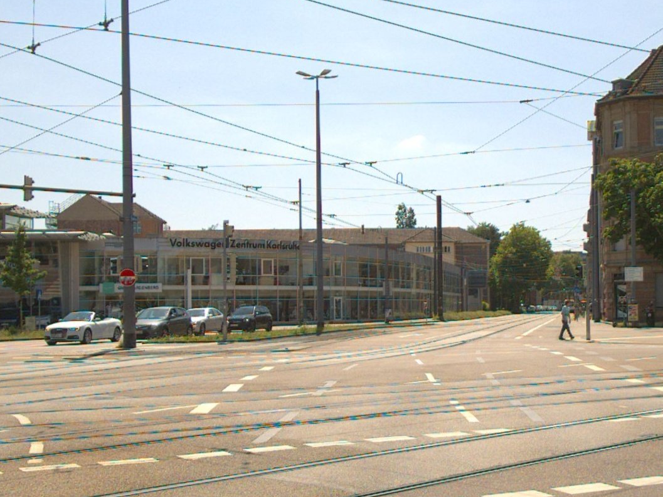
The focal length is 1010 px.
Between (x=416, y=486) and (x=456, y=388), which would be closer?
(x=416, y=486)

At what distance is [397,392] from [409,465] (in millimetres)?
8173

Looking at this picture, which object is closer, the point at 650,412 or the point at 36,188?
the point at 650,412

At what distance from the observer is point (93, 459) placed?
9.70 metres

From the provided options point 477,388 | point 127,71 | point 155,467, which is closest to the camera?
point 155,467

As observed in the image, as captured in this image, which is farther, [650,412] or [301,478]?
[650,412]

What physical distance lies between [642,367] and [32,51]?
1406 centimetres

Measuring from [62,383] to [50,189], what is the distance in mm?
19004

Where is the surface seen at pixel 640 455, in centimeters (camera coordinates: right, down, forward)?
(288, 184, 927)

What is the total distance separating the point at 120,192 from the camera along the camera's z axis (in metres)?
37.2

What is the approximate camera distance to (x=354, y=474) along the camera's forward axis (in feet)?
27.8

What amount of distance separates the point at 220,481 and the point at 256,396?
26.4 feet

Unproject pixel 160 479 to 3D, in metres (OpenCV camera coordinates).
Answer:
(-1.41, 1.82, 8.37)

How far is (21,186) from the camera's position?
38252 millimetres

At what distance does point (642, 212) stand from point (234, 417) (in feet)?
176

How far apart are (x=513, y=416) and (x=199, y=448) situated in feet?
14.4

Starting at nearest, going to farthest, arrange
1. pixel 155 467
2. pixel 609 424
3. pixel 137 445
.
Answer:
pixel 155 467
pixel 137 445
pixel 609 424

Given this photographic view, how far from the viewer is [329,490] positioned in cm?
777

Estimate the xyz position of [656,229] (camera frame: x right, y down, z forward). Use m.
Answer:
(20.61, -1.18, 63.44)

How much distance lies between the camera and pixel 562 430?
36.2 feet

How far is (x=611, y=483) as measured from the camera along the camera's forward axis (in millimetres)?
8061

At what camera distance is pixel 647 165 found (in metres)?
71.5

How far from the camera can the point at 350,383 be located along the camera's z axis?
18869 mm
